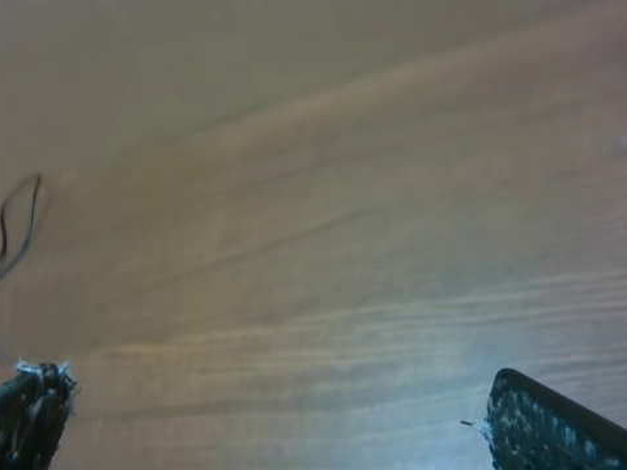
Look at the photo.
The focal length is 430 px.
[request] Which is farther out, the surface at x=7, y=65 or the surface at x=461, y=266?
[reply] The surface at x=7, y=65
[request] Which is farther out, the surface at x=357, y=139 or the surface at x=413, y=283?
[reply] The surface at x=357, y=139
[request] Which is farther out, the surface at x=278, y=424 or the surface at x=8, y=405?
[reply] The surface at x=278, y=424
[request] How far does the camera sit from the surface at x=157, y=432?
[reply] Approx. 39.6 centimetres
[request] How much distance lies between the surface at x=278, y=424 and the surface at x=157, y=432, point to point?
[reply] Approx. 12.5 centimetres
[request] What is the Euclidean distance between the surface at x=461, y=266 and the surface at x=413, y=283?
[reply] Approx. 4.6 centimetres
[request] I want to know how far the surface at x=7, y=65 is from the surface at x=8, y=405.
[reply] Approx. 70.9 centimetres
